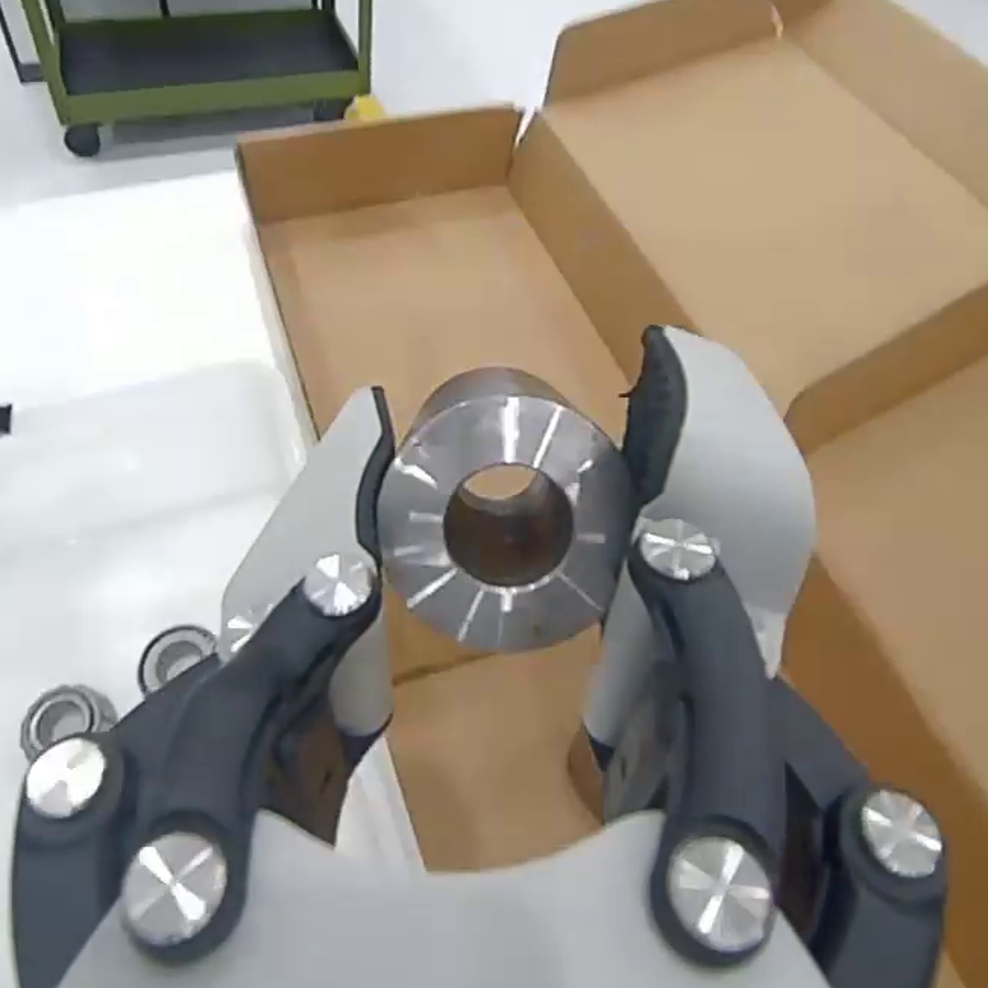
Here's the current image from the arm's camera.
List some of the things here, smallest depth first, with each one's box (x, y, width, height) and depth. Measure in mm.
small metal bearing: [20, 684, 97, 76], 318 mm
small metal bearing: [138, 624, 79, 73], 335 mm

